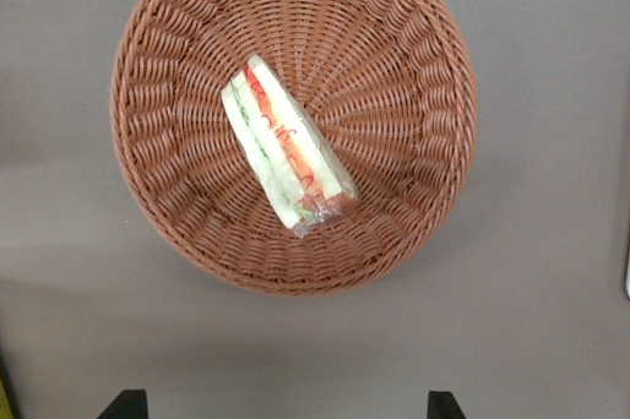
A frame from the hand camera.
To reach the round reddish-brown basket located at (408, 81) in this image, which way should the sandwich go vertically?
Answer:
up
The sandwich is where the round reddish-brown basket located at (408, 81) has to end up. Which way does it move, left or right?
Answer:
left
